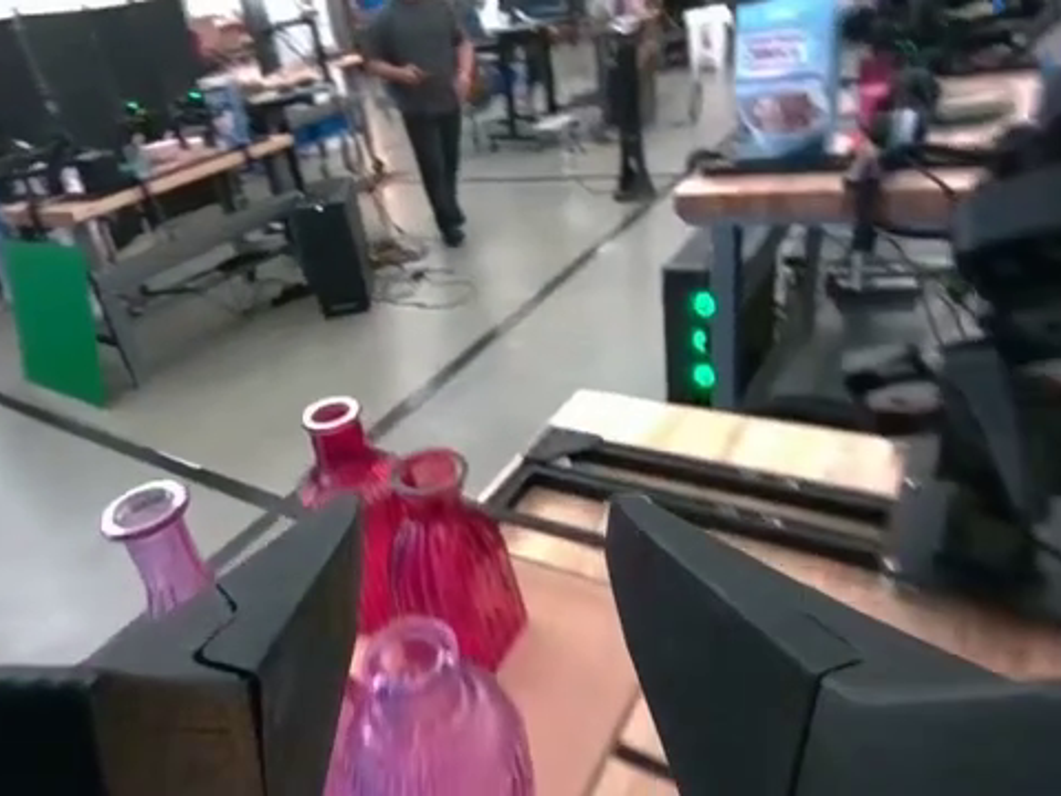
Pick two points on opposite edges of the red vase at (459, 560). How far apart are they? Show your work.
Actual size ~ 5.8 cm
Edge pixels: (391, 581), (505, 546)
Size in pixels = sqrt((505 - 391)**2 + (581 - 546)**2) = 119 px
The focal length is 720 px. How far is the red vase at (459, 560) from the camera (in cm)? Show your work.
Depth = focal length * actual size / size in pixels = 720 * 5.8 / 119 = 35.1 cm
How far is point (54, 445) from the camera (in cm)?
293.8
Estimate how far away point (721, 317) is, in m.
1.657
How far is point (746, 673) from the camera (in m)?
0.069
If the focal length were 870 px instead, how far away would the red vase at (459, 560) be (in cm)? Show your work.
Depth = focal length * actual size / size in pixels = 870 * 5.8 / 119 = 42.4 cm
